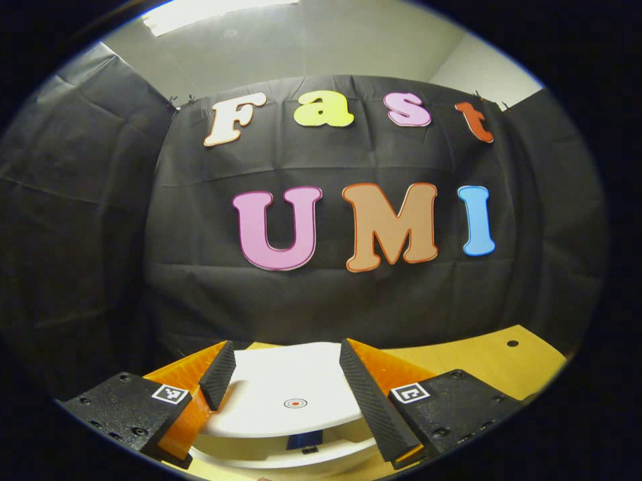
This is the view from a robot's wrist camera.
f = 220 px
(1) At what distance from the camera does pixel x=156, y=310 appear? Round it. Reply in plain English.
Solution: 64 centimetres or so.
(2) How far from the camera would you say pixel x=271, y=246 is? Round it. Reply in plain English.
Solution: Approximately 67 centimetres.
(3) Find the distance between pixel x=122, y=164 and the camera. Round it. Reply in plain English.
Solution: The depth is 43 centimetres.
(4) How far off is pixel x=306, y=198 from whoever took this picture? Round it. Reply in plain English.
Solution: Approximately 64 centimetres.
(5) How far does the camera sit from pixel x=447, y=182? Round it. Reply in plain English.
Solution: Roughly 62 centimetres.
